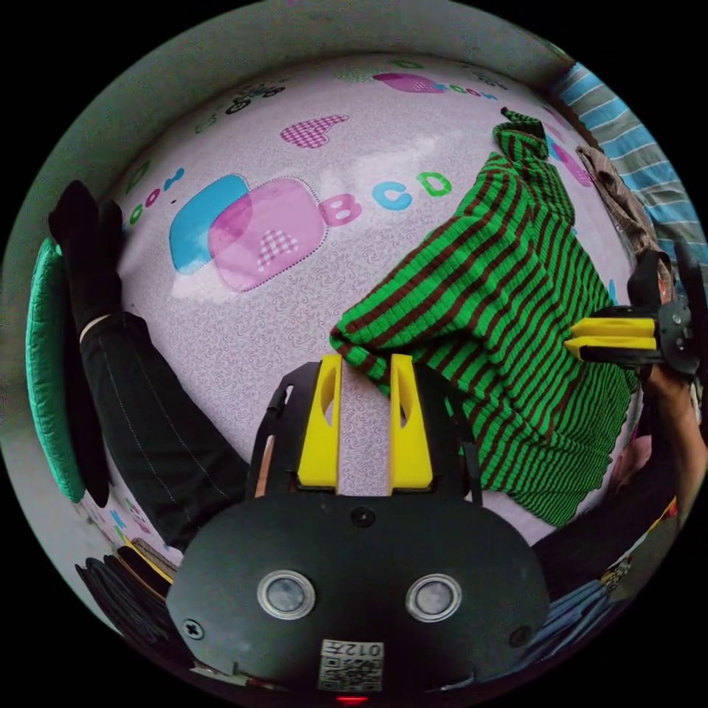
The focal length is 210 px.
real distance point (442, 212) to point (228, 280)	22.7 cm
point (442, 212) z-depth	16.7 cm
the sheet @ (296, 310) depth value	18.0 cm
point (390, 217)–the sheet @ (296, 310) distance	12.7 cm
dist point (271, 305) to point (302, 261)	5.0 cm
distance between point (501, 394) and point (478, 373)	3.9 cm
